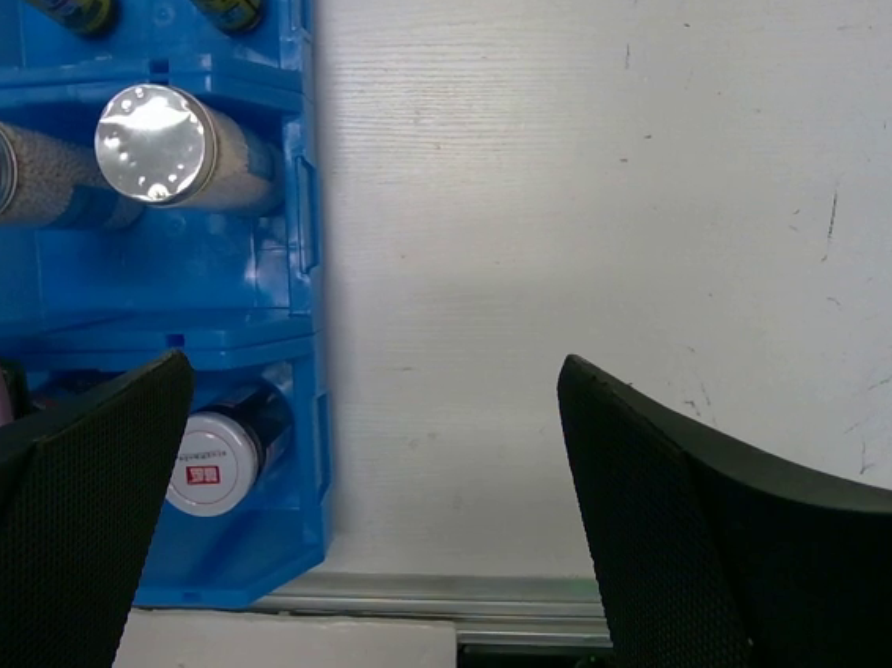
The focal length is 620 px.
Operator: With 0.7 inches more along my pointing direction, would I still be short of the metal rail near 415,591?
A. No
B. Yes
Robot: B
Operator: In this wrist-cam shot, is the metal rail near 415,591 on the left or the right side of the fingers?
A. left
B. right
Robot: B
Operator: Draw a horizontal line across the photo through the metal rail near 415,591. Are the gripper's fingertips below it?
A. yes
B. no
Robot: B
